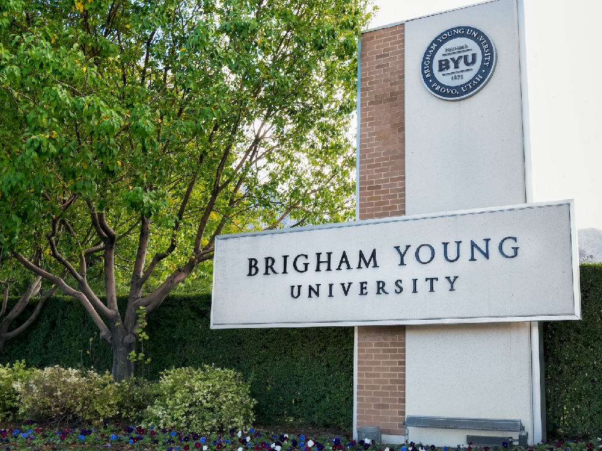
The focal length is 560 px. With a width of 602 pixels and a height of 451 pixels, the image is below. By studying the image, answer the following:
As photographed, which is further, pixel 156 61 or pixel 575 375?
pixel 156 61

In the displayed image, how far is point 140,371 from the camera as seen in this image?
10259 mm

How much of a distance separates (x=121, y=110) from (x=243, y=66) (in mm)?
2158

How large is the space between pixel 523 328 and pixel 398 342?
1495 millimetres

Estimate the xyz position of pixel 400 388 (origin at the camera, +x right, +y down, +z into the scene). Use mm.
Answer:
(1211, 1988, 6884)

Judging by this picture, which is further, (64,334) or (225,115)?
(64,334)

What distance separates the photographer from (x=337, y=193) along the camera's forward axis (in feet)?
38.0

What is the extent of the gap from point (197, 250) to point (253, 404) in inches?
124

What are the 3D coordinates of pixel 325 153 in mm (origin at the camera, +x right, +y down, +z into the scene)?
(482, -1438, 11286)

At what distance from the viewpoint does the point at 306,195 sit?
37.0 feet

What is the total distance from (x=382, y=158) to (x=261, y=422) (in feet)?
14.6

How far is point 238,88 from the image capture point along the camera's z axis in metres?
9.55

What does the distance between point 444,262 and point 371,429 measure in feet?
7.21

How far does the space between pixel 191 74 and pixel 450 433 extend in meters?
6.10

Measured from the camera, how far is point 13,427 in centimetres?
800

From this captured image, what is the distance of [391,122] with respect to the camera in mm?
7563

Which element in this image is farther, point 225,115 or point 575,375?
point 225,115

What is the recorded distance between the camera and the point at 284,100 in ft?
32.2

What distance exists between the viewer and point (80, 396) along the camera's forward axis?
26.0 ft

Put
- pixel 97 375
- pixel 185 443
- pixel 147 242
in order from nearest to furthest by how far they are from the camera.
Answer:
pixel 185 443 < pixel 97 375 < pixel 147 242

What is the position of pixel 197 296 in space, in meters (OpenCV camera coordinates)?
(-1.86, 1.27, 10.15)

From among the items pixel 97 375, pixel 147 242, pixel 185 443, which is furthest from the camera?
pixel 147 242

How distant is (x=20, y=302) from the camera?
12.1 m
